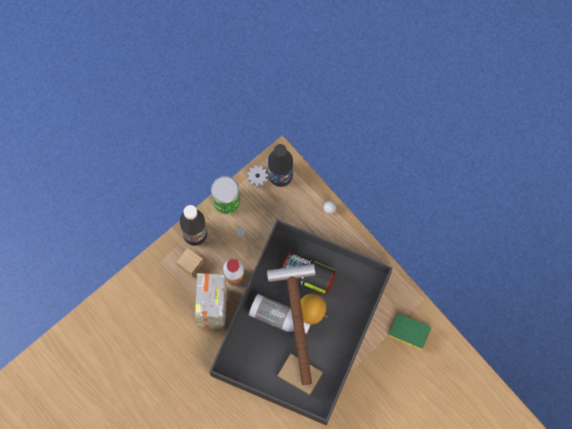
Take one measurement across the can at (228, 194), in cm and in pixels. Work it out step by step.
Actual size ≈ 6.1 cm
Endpoints: (213, 197), (238, 193)
Apparent size = √((238 − 213)² + (197 − 193)²) = 25 px
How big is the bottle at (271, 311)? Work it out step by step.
Actual size ≈ 10.2 cm
Endpoints: (253, 304), (293, 321)
Apparent size = √((293 − 253)² + (321 − 304)²) = 43 px
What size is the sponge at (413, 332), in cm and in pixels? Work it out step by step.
Actual size ≈ 8.5 cm
Endpoints: (393, 324), (426, 338)
Apparent size = √((426 − 393)² + (338 − 324)²) = 36 px
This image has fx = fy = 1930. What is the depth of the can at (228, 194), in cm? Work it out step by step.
Distance = focal length × actual size ÷ apparent size = 1930 × 6.1 ÷ 25 = 470.9 cm
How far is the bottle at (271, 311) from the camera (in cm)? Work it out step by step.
Distance = focal length × actual size ÷ apparent size = 1930 × 10.2 ÷ 43 = 457.8 cm
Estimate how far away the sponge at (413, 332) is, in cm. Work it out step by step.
Distance = focal length × actual size ÷ apparent size = 1930 × 8.5 ÷ 36 = 455.7 cm
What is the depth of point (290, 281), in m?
4.500
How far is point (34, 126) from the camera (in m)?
5.710
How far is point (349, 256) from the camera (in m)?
4.646
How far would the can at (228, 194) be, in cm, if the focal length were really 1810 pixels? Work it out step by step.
Distance = focal length × actual size ÷ apparent size = 1810 × 6.1 ÷ 25 = 441.6 cm
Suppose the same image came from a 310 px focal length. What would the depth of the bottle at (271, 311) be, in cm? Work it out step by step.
Distance = focal length × actual size ÷ apparent size = 310 × 10.2 ÷ 43 = 73.5 cm
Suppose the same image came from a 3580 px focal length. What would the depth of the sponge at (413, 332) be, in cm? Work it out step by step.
Distance = focal length × actual size ÷ apparent size = 3580 × 8.5 ÷ 36 = 845.3 cm
